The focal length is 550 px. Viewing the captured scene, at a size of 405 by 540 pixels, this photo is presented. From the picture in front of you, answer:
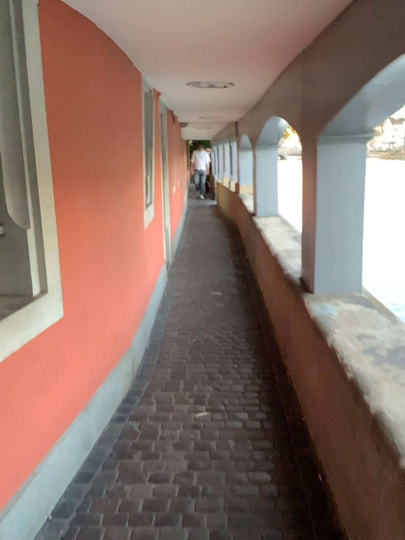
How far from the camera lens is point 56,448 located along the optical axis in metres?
2.23

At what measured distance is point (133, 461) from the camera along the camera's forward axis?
2496 mm

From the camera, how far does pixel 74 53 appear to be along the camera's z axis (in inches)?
93.1

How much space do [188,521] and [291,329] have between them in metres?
1.19

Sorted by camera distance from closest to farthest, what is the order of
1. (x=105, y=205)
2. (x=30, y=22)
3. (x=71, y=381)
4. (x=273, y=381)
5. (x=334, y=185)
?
(x=30, y=22) → (x=71, y=381) → (x=105, y=205) → (x=334, y=185) → (x=273, y=381)

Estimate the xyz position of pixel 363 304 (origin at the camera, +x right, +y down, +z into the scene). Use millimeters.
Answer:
(827, 176, 2794)

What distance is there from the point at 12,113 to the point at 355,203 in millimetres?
1802

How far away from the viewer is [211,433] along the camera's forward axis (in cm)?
274

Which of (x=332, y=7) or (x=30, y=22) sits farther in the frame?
(x=332, y=7)

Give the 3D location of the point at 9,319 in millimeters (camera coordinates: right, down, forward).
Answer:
(-648, 168, 1857)

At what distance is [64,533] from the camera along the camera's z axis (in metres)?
2.03

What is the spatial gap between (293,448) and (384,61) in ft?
5.74

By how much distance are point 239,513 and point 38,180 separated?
58.6 inches

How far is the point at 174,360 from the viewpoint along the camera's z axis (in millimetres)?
3682

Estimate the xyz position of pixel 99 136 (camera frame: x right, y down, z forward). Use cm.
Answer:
(-50, -65, 269)

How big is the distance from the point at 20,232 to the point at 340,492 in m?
1.53

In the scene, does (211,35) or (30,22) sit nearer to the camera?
(30,22)

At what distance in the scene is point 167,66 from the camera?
3.61 m

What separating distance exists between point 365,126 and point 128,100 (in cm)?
130

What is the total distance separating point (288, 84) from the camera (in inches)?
128

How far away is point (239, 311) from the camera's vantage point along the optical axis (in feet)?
15.4

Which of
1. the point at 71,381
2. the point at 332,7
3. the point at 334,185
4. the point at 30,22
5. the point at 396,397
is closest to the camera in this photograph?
the point at 396,397

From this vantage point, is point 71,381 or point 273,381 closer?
point 71,381
